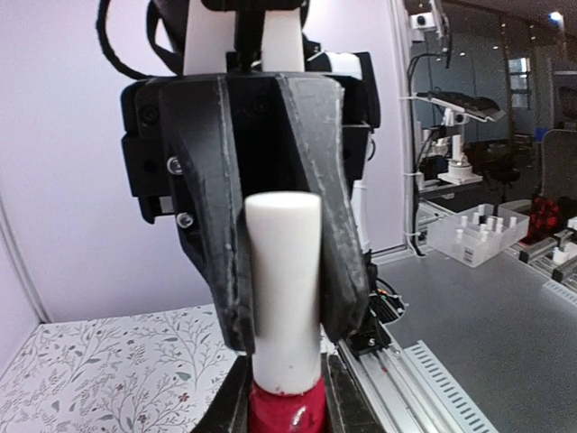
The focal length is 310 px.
Prompt: Work out how the tool tip must move in its own frame to touch the cap. Give it in millimetres.
Response: left by 0 mm; up by 49 mm; back by 16 mm

Prompt: At what distance from the camera does the small red bottle appear, in millimetres?
Response: about 61 mm

